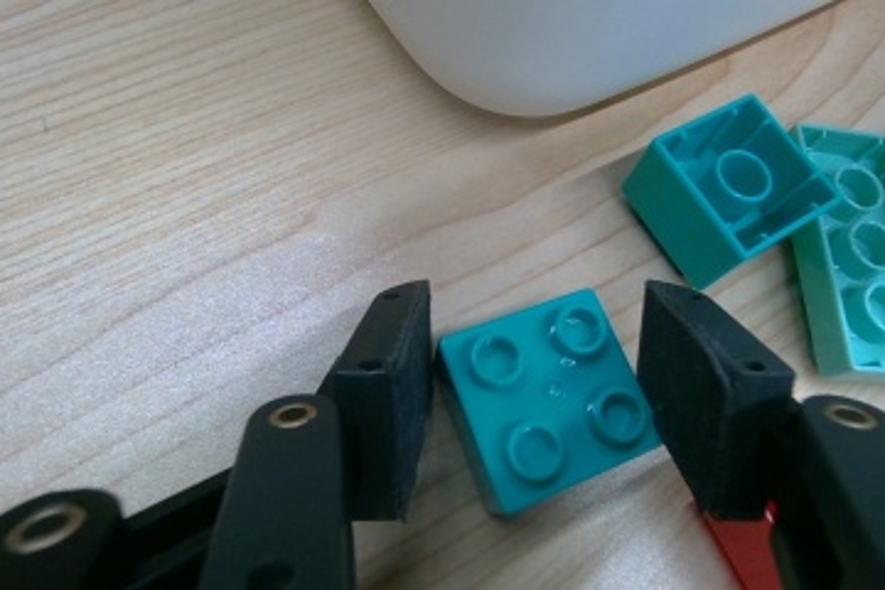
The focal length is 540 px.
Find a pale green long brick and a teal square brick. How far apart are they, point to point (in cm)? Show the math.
Pale green long brick: pixel (883, 251), depth: about 12.8 cm
Teal square brick: pixel (546, 397), depth: about 10.4 cm
Gap across the image: about 9.0 cm
Depth gap = 12.8 - 10.4 = 2.4 cm
Distance = sqrt(gap across the image^2 + depth gap^2) = sqrt(9.0^2 + 2.4^2) = 9.3 cm
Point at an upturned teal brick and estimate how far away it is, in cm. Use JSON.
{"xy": [728, 185], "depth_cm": 12.1}
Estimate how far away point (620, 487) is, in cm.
10.8
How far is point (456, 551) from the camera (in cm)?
9.9
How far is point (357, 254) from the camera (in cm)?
11.7
